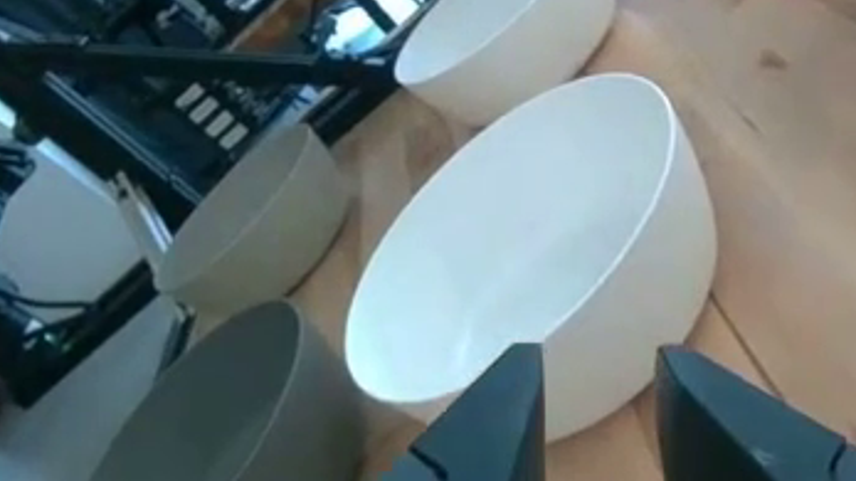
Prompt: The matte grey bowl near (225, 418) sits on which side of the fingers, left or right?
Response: Left.

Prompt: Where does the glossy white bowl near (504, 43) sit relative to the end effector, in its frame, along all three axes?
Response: Left 3.4 centimetres, up 0.0 centimetres, forward 38.1 centimetres.

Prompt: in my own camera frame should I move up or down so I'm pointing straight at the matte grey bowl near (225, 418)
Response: Down.

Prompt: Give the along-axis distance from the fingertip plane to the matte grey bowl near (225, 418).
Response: 28.0 centimetres.

